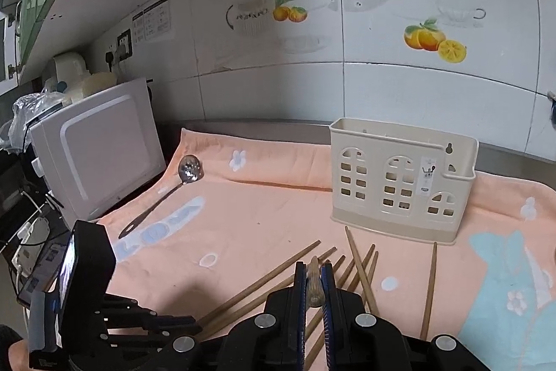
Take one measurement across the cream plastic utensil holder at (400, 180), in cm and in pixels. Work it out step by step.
Real span: about 15.6 cm
Edges: (388, 235), (407, 125)
Span in the image = sqrt((407 - 388)^2 + (235 - 125)^2) = 112 px
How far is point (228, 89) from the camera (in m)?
0.492
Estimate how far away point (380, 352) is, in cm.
6.6
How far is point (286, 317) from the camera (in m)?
0.084
